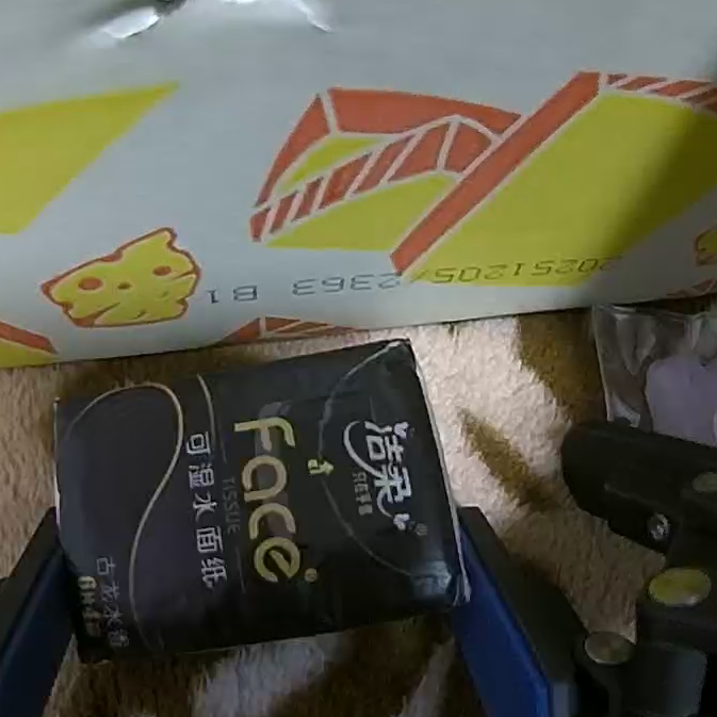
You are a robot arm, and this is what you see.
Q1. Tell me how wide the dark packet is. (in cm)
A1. ~4.3 centimeters

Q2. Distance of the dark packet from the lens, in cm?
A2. ~9.7 centimeters

